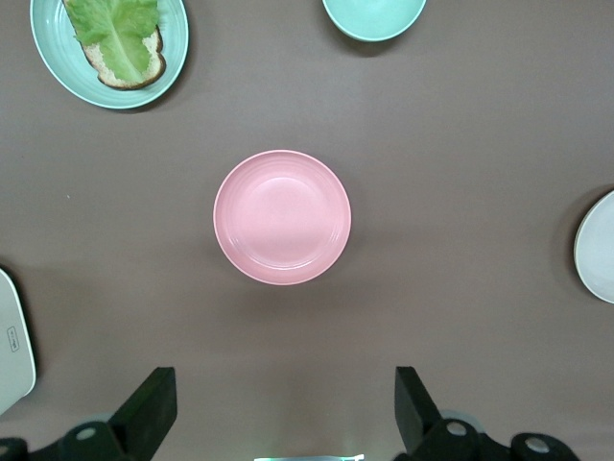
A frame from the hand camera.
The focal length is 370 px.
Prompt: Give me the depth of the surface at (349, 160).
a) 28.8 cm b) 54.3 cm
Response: b) 54.3 cm

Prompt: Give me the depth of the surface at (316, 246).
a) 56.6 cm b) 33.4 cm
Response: a) 56.6 cm

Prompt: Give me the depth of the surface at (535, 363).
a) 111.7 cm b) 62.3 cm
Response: b) 62.3 cm

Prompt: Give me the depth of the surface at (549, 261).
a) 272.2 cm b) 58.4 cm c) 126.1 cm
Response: b) 58.4 cm

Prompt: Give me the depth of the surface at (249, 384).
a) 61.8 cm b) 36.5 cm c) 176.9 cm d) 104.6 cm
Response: a) 61.8 cm

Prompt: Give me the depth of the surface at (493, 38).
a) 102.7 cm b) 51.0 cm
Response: b) 51.0 cm

